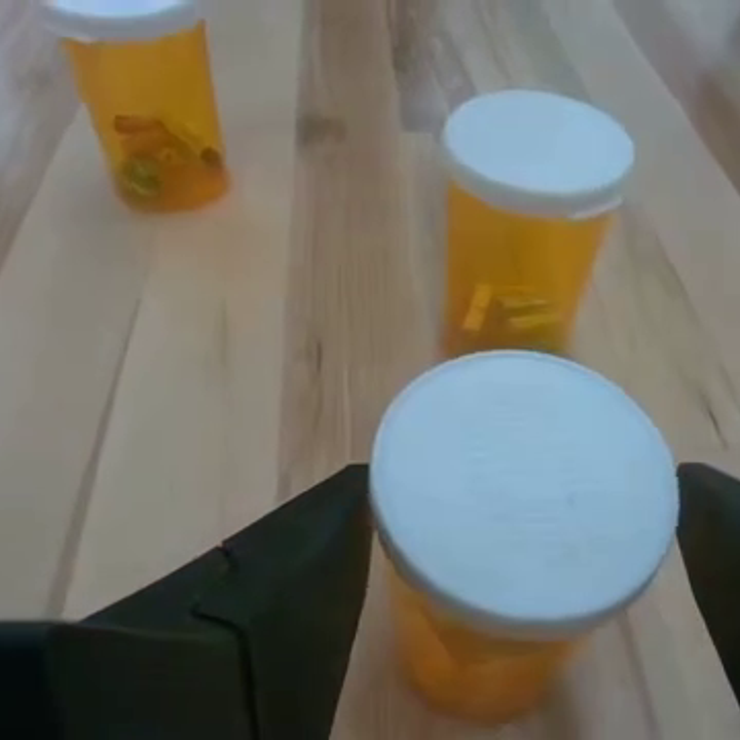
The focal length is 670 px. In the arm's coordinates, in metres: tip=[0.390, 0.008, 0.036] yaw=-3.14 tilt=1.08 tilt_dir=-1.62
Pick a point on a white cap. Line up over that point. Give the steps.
White cap: at (523, 465)
Going straight down, the gripper lands at: (526, 487)
Gap right in the picture ~ -0.003 m
Gap up in the picture ~ -0.004 m
Picture right, in the arm's axes = (cos(yaw), sin(yaw)) = (cos(-3.14), sin(-3.14)) = (-1.000, -0.002)
Picture up, in the arm's axes = (-sin(yaw), cos(yaw)) = (0.002, -1.000)
Move = gap right * picture right + gap up * picture up = -0.003 * (-1.000, -0.002) + (-0.004) * (0.002, -1.000) = (0.003, 0.004) m
Target = tip + move = (0.390, 0.008) + (0.003, 0.004) = (0.393, 0.012) m
Distance to move = sqrt(0.003**2 + 0.004**2) = 0.005 m
Lined up before the move (within 0.02 m)? 0.005 < 0.02, so yes
